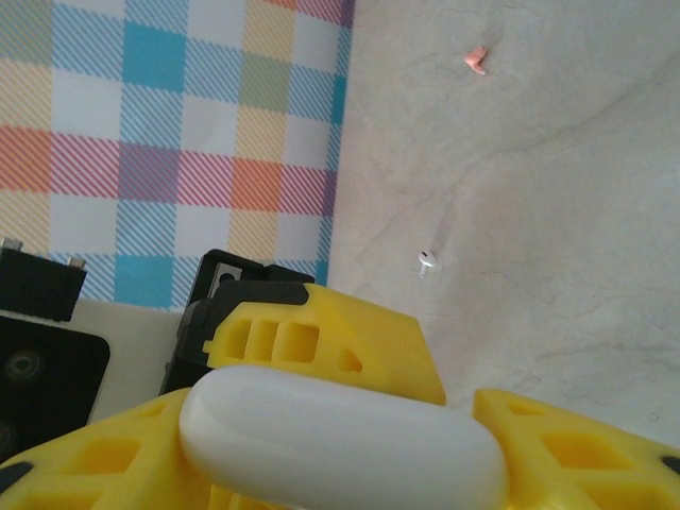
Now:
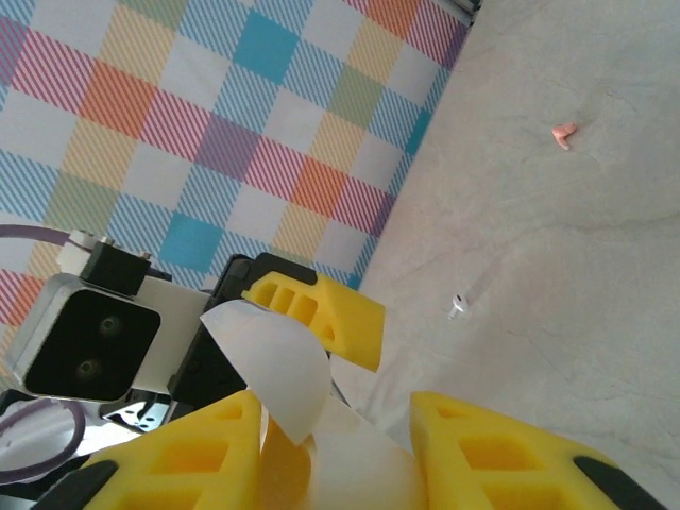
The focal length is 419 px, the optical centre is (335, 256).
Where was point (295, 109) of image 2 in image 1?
[207, 113]
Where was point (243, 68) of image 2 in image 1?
[138, 86]
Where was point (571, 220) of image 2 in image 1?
[508, 144]
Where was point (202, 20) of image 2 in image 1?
[75, 47]
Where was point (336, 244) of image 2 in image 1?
[292, 236]
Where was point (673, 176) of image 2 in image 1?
[592, 71]
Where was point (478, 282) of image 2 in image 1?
[438, 232]
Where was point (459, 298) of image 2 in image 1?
[424, 253]
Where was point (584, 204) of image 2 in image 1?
[516, 124]
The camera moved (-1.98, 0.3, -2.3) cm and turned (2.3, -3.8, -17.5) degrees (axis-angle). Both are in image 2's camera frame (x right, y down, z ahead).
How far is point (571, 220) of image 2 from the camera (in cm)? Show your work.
Same point in image 1: (508, 144)
Lens distortion: small
Corrected for the turn = (508, 144) rotated by (-2.3, 3.8, 17.5) degrees = (564, 221)
Parallax in x = 564 - 571 = -7 px, too small to triangulate
Estimated depth ≈ 41.3 cm
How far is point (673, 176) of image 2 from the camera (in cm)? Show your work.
Same point in image 1: (592, 71)
Lens distortion: small
Corrected for the turn = (592, 71) rotated by (-2.3, 3.8, 17.5) degrees = (672, 175)
Parallax in x = 672 - 673 = -1 px, too small to triangulate
Estimated depth ≈ 34.1 cm
